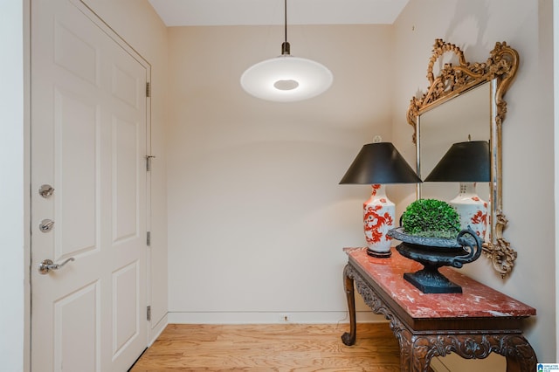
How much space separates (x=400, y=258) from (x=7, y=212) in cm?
209

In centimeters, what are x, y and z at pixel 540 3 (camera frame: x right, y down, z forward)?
(105, -74, 93)

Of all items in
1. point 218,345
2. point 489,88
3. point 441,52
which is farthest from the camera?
point 218,345

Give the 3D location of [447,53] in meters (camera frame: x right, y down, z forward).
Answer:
(1.09, -0.85, 1.49)

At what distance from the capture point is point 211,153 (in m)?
2.23

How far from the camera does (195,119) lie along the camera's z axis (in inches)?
88.3

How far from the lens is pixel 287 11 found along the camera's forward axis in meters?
2.04

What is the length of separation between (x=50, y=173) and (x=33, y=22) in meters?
0.67

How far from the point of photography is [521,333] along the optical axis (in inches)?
37.4

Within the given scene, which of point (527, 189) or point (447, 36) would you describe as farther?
point (447, 36)

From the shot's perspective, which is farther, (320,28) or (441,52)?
(320,28)

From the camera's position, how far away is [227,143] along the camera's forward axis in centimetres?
223

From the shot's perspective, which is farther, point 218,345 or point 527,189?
point 218,345

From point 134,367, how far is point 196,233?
1.05 m

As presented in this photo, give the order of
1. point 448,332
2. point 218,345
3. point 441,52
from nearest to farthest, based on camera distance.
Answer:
point 448,332 < point 441,52 < point 218,345

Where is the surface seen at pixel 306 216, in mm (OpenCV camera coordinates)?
(257, 291, 2232)

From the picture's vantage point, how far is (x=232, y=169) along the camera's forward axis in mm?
2230

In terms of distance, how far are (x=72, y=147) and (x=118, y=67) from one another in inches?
28.3

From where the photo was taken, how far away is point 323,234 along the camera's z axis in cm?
223

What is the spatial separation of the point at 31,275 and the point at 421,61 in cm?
268

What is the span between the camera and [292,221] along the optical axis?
2.23 m

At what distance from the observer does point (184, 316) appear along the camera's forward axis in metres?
2.22

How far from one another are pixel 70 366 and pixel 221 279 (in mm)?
1156
